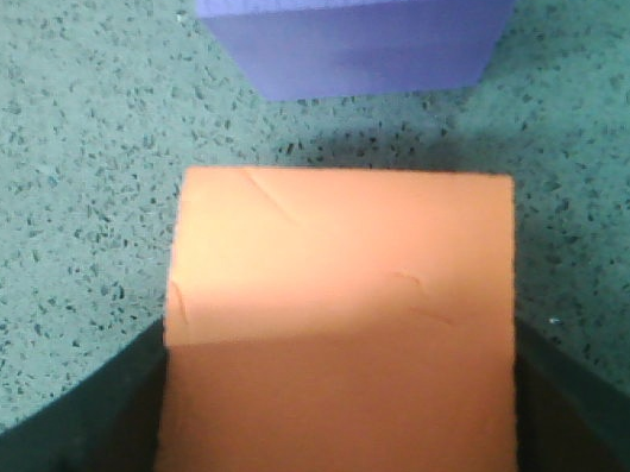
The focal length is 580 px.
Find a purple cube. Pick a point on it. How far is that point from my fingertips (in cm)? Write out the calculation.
Where the fingertips would meet: at (332, 391), depth ~ 11.6 cm
Purple cube: at (312, 29), depth ~ 11.4 cm
Forward = object depth - fingertip depth = 11.4 - 11.6 = -0.2 cm
Right of the fingertips ~ -0.4 cm
Down from the fingertips ~ -7.1 cm
Straight-line distance = sqrt(forward**2 + right**2 + down**2) = sqrt((-0.2)**2 + (-0.4)**2 + (-7.1)**2) = 7.1 cm
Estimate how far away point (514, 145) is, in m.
0.155
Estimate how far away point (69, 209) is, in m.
0.171
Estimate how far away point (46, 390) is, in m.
0.169
